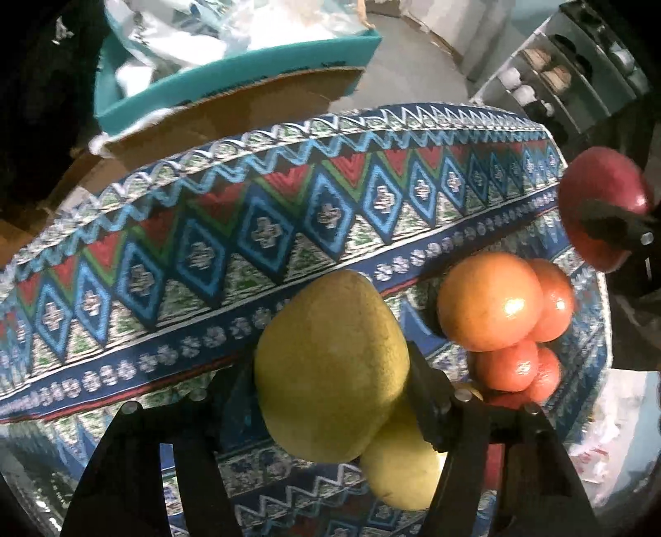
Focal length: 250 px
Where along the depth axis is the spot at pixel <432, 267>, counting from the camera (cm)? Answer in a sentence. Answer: The estimated depth of the spot at pixel <432, 267> from the camera is 15.8 centimeters.
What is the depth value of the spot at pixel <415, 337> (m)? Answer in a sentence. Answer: The depth of the spot at pixel <415, 337> is 0.150 meters.
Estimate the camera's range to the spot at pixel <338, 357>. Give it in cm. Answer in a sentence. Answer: The depth of the spot at pixel <338, 357> is 8.1 centimeters.
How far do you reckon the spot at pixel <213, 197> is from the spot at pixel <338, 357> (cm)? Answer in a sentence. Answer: A straight line from the spot at pixel <213, 197> to the spot at pixel <338, 357> would be 9.6 centimeters long.
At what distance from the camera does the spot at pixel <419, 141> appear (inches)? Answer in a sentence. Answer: The depth of the spot at pixel <419, 141> is 5.9 inches.
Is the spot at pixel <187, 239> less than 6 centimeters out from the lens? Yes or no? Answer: no
